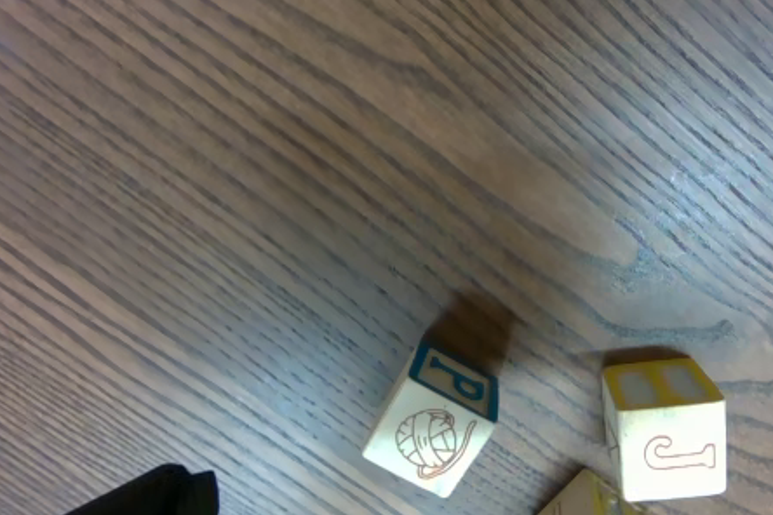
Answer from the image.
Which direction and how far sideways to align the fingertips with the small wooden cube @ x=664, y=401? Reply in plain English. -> My estimate is 0.055 m to the right.
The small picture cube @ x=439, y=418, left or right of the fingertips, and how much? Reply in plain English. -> 0.009 m to the left, roughly.
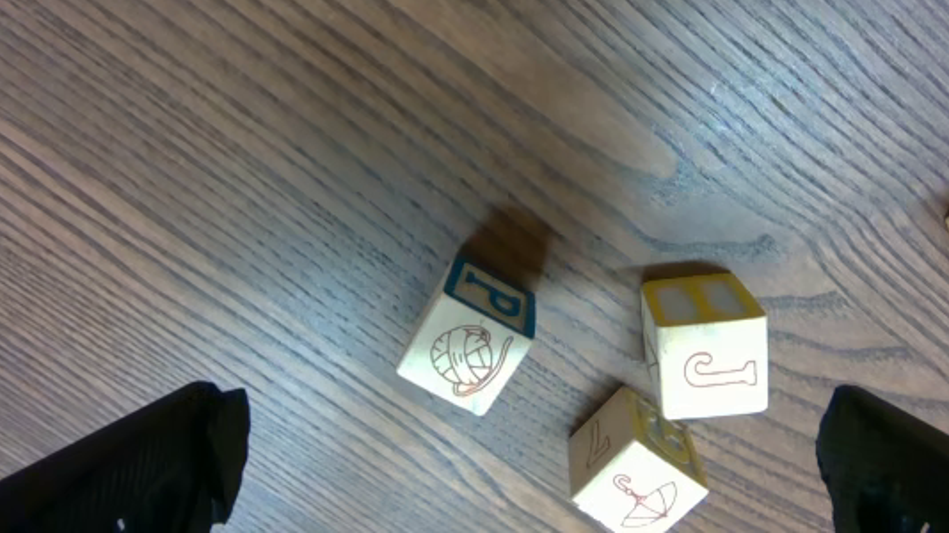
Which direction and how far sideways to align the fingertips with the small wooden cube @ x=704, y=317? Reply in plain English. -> My estimate is 0.055 m to the right.
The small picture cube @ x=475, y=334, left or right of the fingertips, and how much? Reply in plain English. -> 0.009 m to the left, roughly.
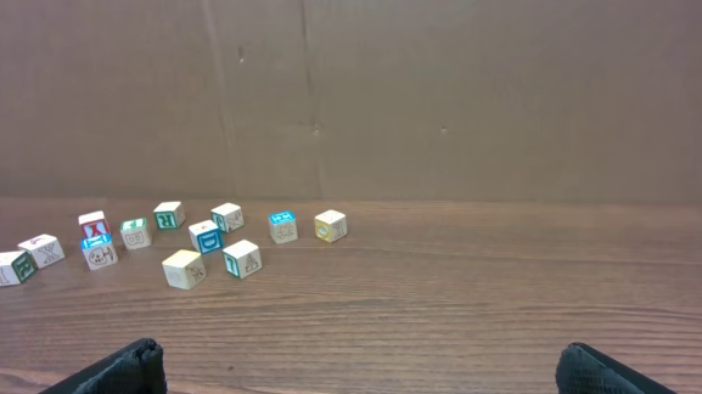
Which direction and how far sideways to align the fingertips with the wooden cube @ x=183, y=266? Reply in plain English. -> My estimate is 0.206 m to the left.
